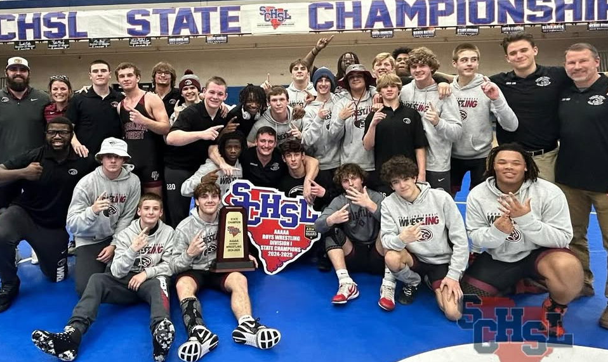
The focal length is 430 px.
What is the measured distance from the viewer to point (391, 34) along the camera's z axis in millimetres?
16288

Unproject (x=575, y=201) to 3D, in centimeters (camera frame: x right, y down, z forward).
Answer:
(244, 19, 403)

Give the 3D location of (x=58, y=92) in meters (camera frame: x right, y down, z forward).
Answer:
(-2.90, -1.04, 4.95)

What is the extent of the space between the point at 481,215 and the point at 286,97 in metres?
2.45

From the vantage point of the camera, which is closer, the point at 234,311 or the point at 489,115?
the point at 234,311

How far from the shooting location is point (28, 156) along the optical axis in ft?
14.4

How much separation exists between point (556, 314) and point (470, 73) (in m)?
2.41

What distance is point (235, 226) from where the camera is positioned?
14.0 feet

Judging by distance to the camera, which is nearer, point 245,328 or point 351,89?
point 245,328

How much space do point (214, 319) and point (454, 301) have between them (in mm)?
2038

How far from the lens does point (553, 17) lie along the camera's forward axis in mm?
16028

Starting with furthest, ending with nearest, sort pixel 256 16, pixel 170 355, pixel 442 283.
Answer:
pixel 256 16 → pixel 442 283 → pixel 170 355

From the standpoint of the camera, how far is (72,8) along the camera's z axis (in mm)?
18188

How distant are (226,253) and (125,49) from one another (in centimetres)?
1690

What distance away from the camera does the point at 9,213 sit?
4.20 metres

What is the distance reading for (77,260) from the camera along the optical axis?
4.09 meters

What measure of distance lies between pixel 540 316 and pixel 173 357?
9.82ft

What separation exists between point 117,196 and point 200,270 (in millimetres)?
1124

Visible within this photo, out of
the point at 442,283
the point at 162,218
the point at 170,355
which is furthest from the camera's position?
the point at 162,218

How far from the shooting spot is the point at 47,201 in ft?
14.4

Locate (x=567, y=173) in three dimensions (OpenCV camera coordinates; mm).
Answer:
(2315, -64, 3942)

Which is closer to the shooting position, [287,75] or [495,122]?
[495,122]

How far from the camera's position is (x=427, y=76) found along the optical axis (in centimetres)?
469
